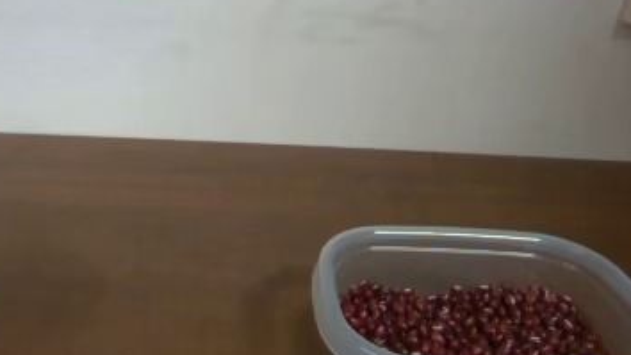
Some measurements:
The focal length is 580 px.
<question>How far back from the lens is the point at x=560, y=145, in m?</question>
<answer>0.652</answer>
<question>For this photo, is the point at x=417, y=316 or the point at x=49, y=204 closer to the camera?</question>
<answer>point at x=417, y=316</answer>
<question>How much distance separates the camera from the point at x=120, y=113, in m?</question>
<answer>0.599</answer>
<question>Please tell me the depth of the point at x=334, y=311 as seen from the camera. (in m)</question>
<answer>0.271</answer>
